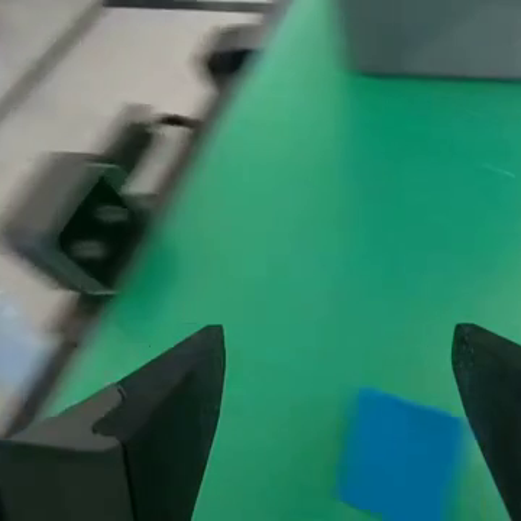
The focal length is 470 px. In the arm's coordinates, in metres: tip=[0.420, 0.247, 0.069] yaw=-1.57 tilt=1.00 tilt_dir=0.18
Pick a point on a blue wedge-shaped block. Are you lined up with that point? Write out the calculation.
Blue wedge-shaped block: at (400, 455)
Spot straight below the gripper: (372, 421)
Error right in the image ≈ 0.008 m
Error up in the image ≈ -0.011 m
Image right, in the arm's axes = (cos(yaw), sin(yaw)) = (cos(-1.57), sin(-1.57)) = (0.001, -1.000)
Image up, in the arm's axes = (-sin(yaw), cos(yaw)) = (1.000, 0.001)
Move = error right × image right + error up × image up = 0.008 × (0.001, -1.000) + (-0.011) × (1.000, 0.001) = (-0.011, -0.008) m
New position = tip + move = (0.420, 0.247) + (-0.011, -0.008) = (0.409, 0.239) m
Length of the move = √((-0.011)² + (-0.008)²) = 0.014 m
Lined up (within 0.02 m)? 0.014 < 0.02, so yes
